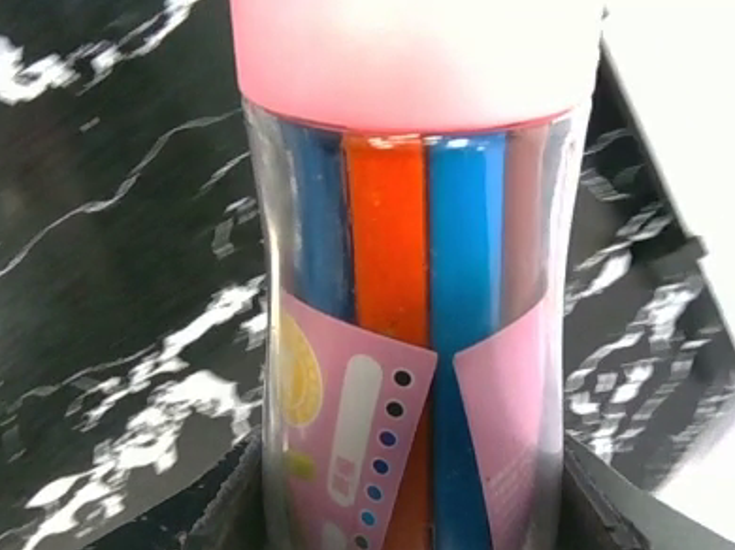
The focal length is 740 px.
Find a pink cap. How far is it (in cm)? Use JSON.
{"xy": [396, 8], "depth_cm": 7.1}
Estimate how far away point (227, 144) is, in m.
0.294
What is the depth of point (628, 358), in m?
0.445
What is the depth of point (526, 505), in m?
0.112
